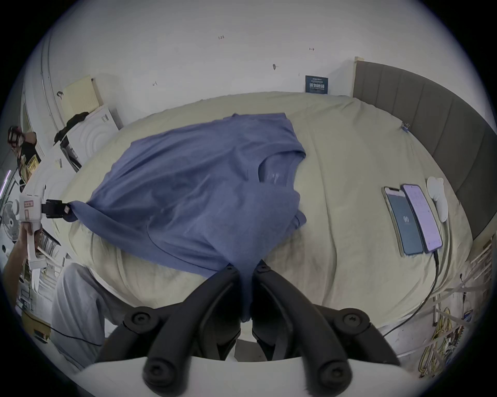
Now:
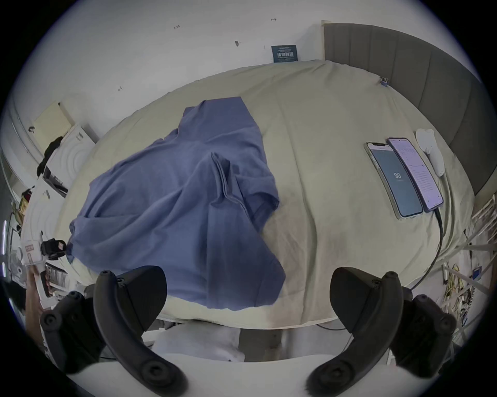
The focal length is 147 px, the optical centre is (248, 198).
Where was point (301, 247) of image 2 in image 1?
[322, 271]
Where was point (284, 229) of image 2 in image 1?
[310, 253]
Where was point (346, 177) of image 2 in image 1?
[365, 216]
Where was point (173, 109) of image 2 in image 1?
[207, 118]
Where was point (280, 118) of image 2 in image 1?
[313, 151]
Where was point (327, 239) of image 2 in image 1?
[344, 267]
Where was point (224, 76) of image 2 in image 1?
[258, 97]
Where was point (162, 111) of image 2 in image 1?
[195, 117]
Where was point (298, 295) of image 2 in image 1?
hidden
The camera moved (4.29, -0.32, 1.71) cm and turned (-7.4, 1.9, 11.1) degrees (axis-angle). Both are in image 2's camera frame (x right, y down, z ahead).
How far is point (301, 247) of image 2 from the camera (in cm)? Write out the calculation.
Same point in image 1: (322, 271)
Lens distortion: too large to triangulate
Depth by eye: about 14.7 cm
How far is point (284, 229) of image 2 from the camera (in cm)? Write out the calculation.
Same point in image 1: (310, 253)
Lens distortion: too large to triangulate
Depth by eye: about 16.0 cm
